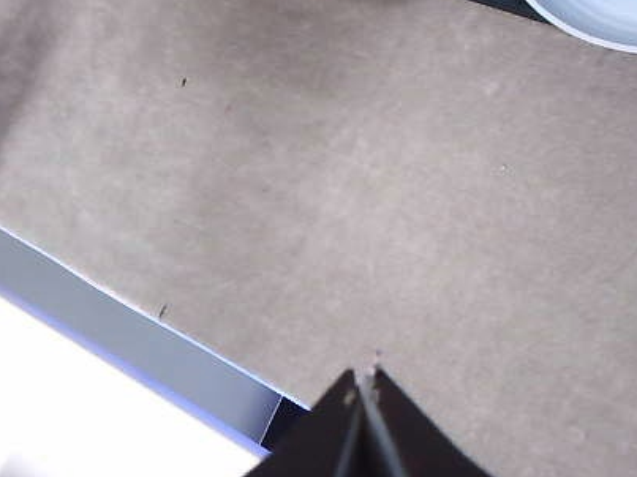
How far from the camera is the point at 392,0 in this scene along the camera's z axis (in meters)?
0.440

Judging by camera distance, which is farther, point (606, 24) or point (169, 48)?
point (169, 48)

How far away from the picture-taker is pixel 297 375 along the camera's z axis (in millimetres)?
422

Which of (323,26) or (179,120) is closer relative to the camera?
(323,26)

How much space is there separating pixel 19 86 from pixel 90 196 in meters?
0.120

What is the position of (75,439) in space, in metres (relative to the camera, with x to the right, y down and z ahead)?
(-0.163, 0.136, 0.489)

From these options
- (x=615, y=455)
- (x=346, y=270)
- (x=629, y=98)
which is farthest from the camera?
(x=346, y=270)

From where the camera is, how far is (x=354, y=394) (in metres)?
0.115

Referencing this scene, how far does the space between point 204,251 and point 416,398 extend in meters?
0.169

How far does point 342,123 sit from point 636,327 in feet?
0.676

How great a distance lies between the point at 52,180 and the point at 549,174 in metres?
0.350

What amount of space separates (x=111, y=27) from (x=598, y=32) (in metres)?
0.343

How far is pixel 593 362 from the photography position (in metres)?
0.354

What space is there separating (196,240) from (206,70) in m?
0.117

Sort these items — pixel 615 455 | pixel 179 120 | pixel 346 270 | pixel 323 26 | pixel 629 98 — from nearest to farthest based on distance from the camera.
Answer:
pixel 615 455 < pixel 629 98 < pixel 346 270 < pixel 323 26 < pixel 179 120

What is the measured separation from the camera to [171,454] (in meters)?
0.458

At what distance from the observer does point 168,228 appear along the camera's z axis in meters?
0.481

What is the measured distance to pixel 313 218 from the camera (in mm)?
436

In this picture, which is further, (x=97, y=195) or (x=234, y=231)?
(x=97, y=195)

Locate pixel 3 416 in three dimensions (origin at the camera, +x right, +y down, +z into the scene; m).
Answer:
(-0.223, 0.127, 0.522)

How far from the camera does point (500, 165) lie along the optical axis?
393 mm

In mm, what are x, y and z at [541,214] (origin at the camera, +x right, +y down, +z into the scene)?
(120, -13, 379)

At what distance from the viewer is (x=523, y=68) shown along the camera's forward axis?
1.306 ft
